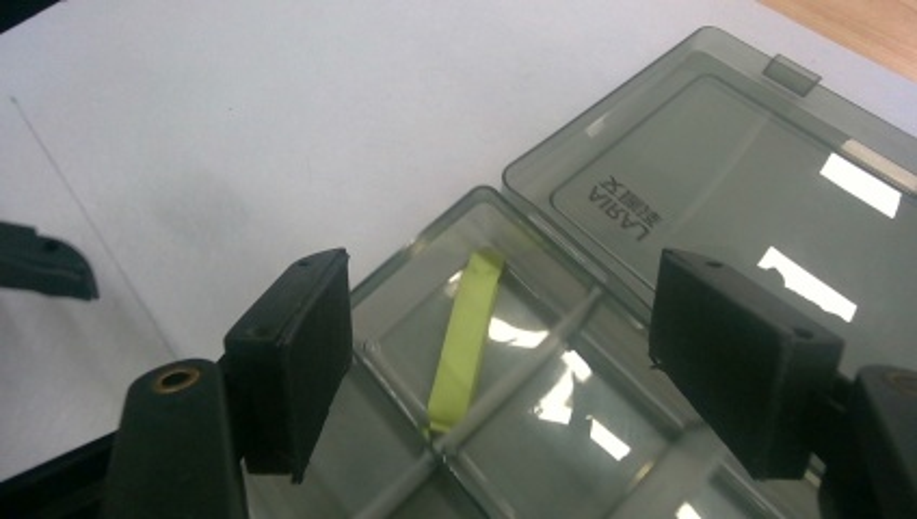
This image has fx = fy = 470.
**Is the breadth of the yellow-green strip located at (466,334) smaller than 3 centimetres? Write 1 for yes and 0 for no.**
1

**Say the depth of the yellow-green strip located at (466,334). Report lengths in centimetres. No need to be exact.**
It's 16 centimetres away.

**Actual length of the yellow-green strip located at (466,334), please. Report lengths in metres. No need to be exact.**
I make the yellow-green strip located at (466,334) about 0.07 metres.

